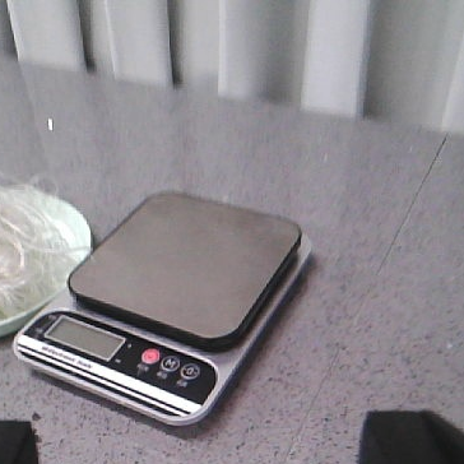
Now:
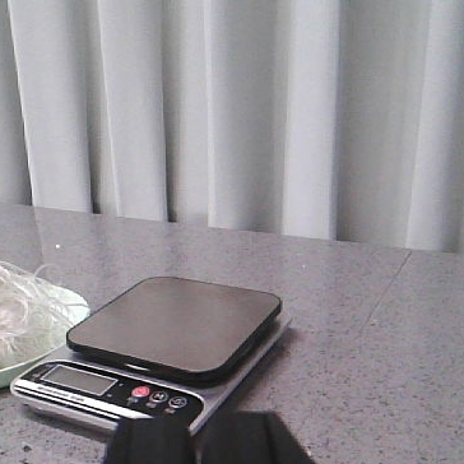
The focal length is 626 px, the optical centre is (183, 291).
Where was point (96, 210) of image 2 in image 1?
[90, 67]
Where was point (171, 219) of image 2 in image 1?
[176, 81]
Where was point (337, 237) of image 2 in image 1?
[364, 112]
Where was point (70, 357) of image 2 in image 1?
[74, 306]
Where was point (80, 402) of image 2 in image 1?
[88, 369]
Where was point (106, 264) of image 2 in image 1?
[106, 154]
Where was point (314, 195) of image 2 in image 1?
[341, 65]
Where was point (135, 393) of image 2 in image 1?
[145, 358]
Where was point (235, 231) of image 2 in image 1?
[248, 103]
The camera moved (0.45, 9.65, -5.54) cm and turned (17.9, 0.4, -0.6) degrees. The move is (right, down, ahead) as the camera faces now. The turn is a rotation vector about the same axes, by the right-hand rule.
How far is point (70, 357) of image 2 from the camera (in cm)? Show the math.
Same point in image 1: (74, 306)
Lens distortion: small
With the camera's turn undone = (74, 306) rotated by (-17.9, -0.4, 0.6) degrees = (62, 509)
Parallax in y = 509 − 357 = 152 px
Pixels from centre = 509 − 291 = 218 px
Depth = (focal length × move down − pixels from centre × move ahead) / parallax = (626 × 9.65 − 218 × (-5.54)) / 152 = (6040.9 − (-1207.72)) / 152 = 7248.62 / 152 = 47.7 cm
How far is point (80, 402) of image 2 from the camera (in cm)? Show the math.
Same point in image 1: (88, 369)
Lens distortion: small
With the camera's turn undone = (88, 369) rotated by (-17.9, -0.4, 0.6) degrees = (72, 582)
Parallax in y = 582 − 402 = 180 px
Pixels from centre = 582 − 291 = 291 px
Depth = (focal length × move down − pixels from centre × move ahead) / parallax = (626 × 9.65 − 291 × (-5.54)) / 180 = (6040.9 − (-1612.14)) / 180 = 7653.04 / 180 = 42.5 cm
